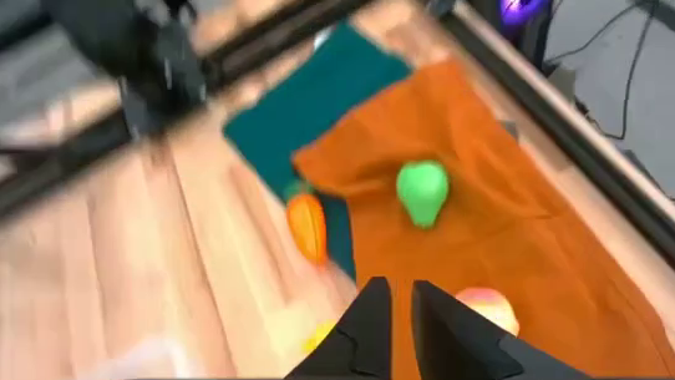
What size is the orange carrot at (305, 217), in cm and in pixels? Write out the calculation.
Actual span: about 7.2 cm
Edges: (301, 194), (313, 262)
Span in the image = sqrt((313 - 301)^2 + (262 - 194)^2) = 69 px
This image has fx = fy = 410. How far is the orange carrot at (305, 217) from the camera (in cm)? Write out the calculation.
Distance = focal length * actual span / span in the image = 410 * 7.2 / 69 = 42.8 cm
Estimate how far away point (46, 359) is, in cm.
46.5
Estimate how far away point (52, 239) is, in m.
0.540
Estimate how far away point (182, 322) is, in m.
0.439
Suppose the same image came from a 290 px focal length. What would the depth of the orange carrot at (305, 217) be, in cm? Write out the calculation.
Distance = focal length * actual span / span in the image = 290 * 7.2 / 69 = 30.3 cm
